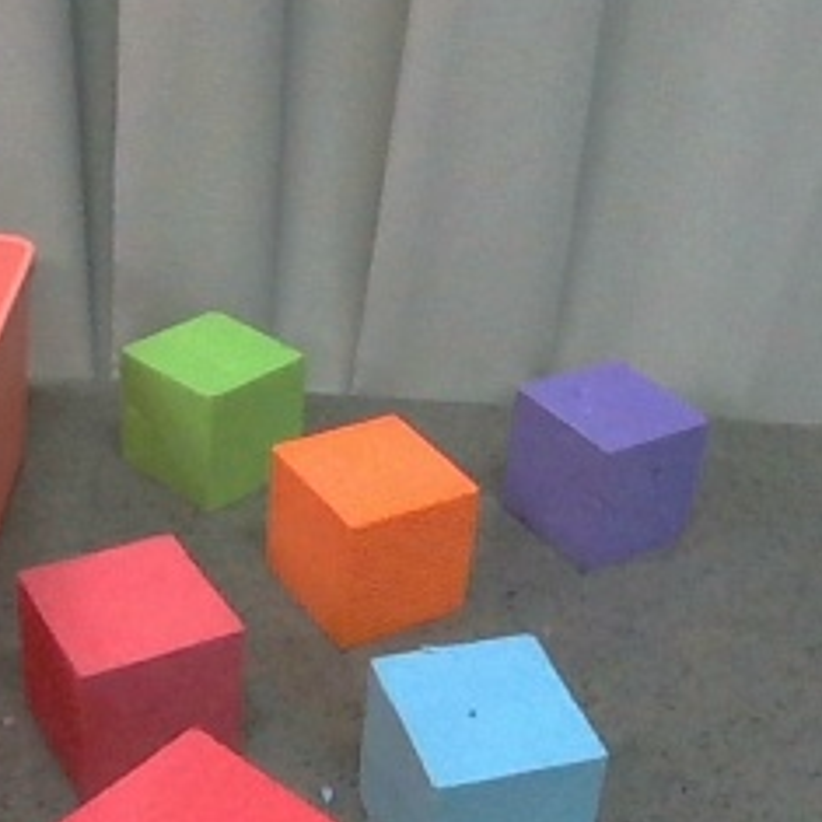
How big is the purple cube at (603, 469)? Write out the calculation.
Physical size ~ 9.4 cm
Endpoints: (589, 569), (618, 365)
Apparent size = sqrt((618 - 589)**2 + (569 - 365)**2) = 206 px
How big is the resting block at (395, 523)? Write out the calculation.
Physical size ~ 8.8 cm
Endpoints: (272, 555), (475, 504)
Apparent size = sqrt((475 - 272)**2 + (555 - 504)**2) = 209 px
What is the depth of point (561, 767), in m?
0.414
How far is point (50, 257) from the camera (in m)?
0.691
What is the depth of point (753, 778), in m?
0.504
